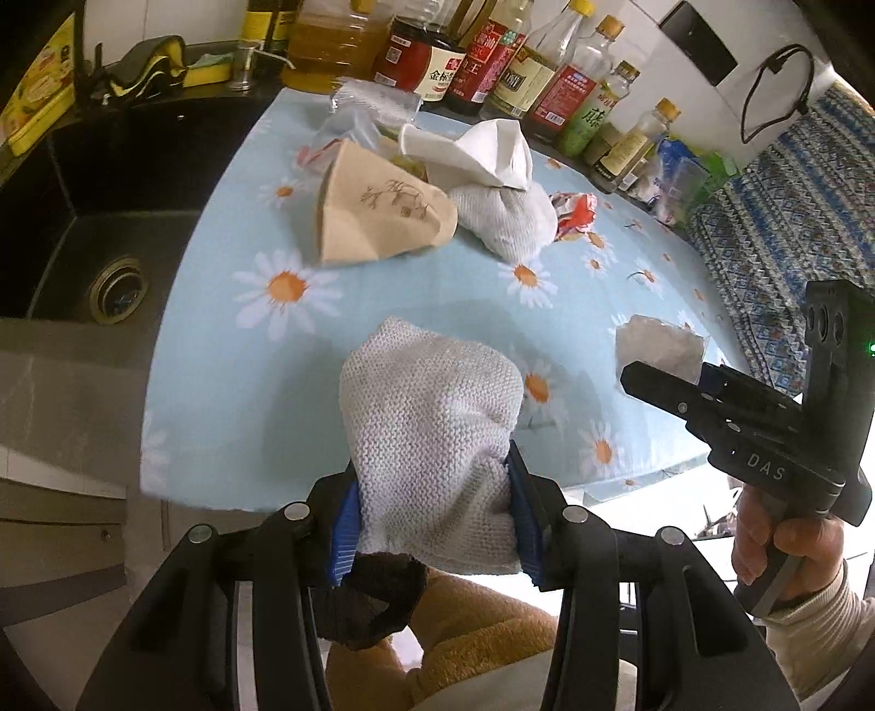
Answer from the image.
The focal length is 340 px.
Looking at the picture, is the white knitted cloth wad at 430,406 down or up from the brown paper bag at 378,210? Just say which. down
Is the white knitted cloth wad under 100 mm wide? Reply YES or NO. YES
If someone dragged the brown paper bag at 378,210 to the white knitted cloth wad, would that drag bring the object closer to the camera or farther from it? closer
